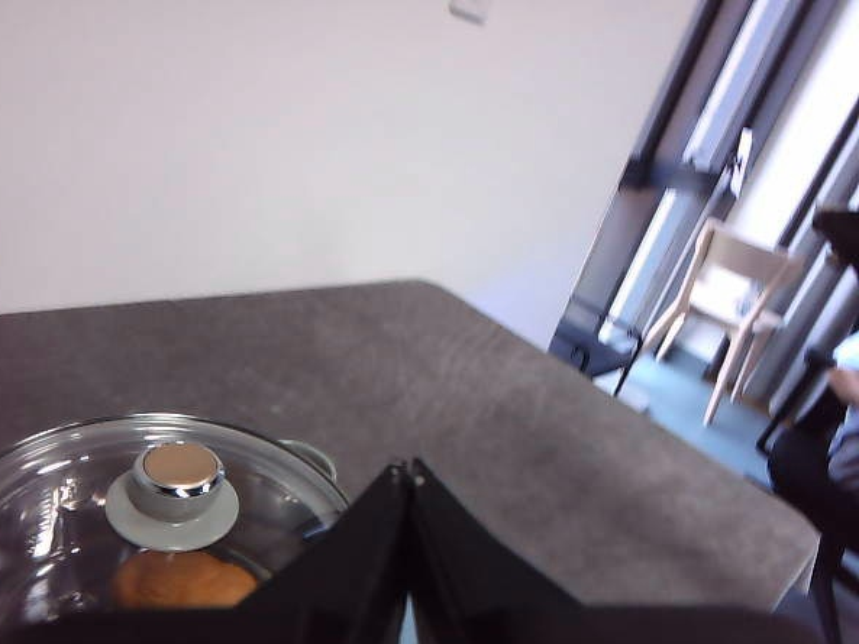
fingertip move to the lid at (39, 531) (mm): 212 to the left, then 162 down, then 207 forward
